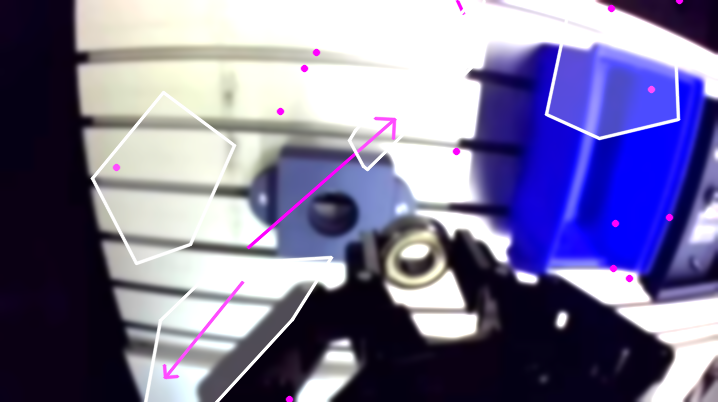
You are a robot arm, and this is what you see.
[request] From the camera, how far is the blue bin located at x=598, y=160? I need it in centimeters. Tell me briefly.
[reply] Around 28.1 centimetres.
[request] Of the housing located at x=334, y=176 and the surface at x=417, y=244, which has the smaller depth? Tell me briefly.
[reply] The nearer one is the surface at x=417, y=244.
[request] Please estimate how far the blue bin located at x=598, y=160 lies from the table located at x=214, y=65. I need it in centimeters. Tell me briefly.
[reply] Close to 29.7 centimetres.
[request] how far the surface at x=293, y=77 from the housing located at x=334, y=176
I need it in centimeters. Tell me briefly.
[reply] Around 7.1 centimetres.
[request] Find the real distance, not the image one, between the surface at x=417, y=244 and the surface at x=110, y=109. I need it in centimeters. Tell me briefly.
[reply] About 23.8 centimetres apart.
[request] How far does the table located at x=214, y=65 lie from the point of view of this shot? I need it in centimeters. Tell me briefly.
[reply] It's about 25.3 centimetres away.
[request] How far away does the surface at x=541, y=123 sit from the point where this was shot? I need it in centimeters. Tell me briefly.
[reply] Estimated at 25.1 centimetres.
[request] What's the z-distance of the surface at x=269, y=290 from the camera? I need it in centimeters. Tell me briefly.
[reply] Estimated at 33.0 centimetres.
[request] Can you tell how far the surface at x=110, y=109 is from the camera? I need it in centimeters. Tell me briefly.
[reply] Somewhere near 26.1 centimetres.
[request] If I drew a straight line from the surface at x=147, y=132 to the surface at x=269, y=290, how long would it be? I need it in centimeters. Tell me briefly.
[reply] Around 15.9 centimetres.
